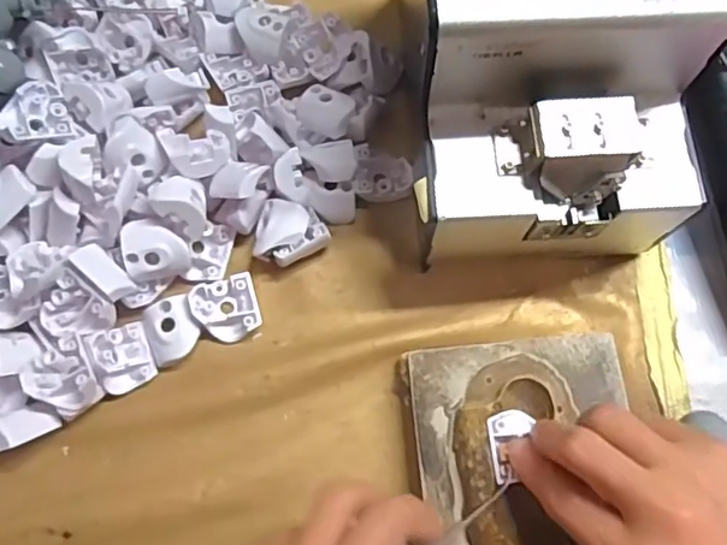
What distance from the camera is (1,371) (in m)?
0.340

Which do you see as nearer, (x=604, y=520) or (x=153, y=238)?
(x=604, y=520)

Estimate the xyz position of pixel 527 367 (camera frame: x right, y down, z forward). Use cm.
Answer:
(8.1, 4.5, 33.7)

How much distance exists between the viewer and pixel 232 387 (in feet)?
1.181

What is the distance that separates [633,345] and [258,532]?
8.34 inches

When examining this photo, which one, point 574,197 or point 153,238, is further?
point 153,238

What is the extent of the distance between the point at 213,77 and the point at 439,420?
23.4cm

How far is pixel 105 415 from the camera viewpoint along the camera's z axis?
0.357m

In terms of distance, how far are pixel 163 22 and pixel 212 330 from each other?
19.7 centimetres

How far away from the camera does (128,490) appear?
0.347 m

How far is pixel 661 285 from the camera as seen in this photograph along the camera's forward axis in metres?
0.371

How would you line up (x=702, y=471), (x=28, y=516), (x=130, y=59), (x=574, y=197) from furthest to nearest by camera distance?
(x=130, y=59), (x=28, y=516), (x=574, y=197), (x=702, y=471)

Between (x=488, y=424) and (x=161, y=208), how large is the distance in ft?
0.619

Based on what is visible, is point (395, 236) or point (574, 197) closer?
point (574, 197)

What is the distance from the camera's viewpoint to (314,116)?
38.6cm

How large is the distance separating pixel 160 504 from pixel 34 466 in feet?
0.215

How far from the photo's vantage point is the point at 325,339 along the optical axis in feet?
1.200

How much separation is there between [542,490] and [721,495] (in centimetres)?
6.9

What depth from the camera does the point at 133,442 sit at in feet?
1.161

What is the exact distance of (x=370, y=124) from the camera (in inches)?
15.72

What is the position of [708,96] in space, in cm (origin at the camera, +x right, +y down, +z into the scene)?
(18.5, -9.4, 35.2)

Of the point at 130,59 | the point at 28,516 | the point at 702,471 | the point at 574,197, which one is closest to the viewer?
the point at 702,471

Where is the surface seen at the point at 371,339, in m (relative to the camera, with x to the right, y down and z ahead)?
(0.005, 0.034, 0.364)
